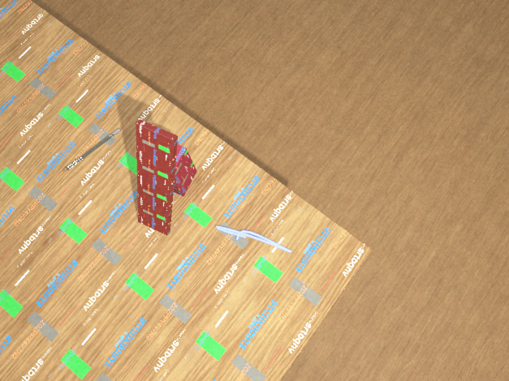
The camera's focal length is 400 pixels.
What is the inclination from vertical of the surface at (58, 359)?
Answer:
Around 90 degrees.
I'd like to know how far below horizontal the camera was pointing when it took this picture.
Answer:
Around 75 degrees.
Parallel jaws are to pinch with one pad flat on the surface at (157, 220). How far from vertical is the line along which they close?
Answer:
Around 61 degrees.
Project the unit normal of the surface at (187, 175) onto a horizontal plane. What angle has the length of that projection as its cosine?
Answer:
Around 0 degrees.
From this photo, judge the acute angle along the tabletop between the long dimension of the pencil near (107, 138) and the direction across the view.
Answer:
Around 41 degrees.
